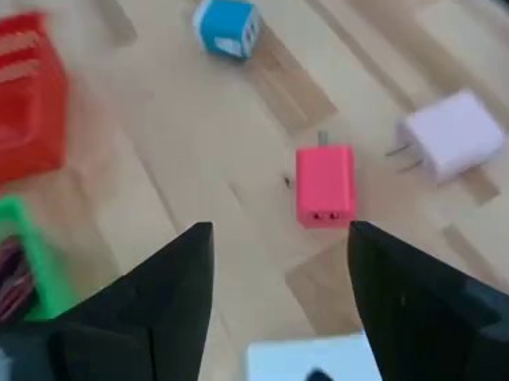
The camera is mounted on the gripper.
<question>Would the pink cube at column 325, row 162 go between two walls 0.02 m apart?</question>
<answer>no</answer>
